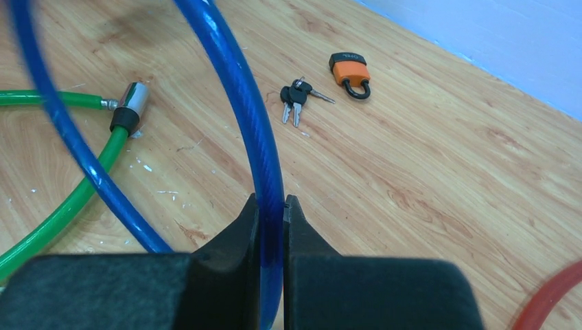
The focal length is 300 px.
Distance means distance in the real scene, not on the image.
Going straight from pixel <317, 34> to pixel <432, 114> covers 0.21 metres.
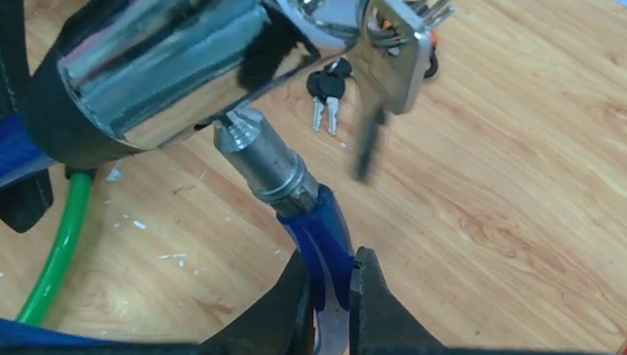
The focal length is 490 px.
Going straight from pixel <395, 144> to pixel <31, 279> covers 0.25 metres.
